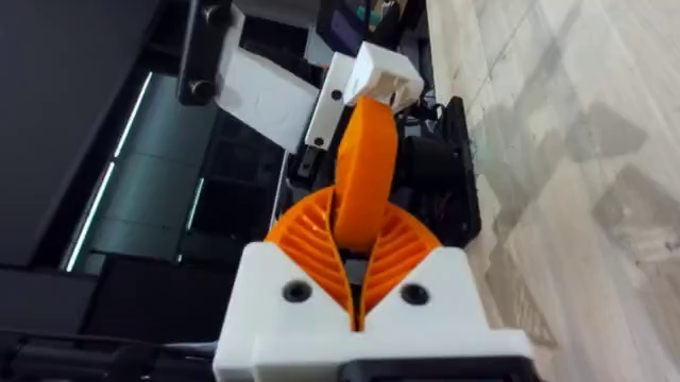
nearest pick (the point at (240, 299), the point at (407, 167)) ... the point at (240, 299)
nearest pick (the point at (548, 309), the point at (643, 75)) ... the point at (643, 75)
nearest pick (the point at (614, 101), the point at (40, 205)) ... the point at (614, 101)
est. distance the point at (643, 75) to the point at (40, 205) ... 2768 mm
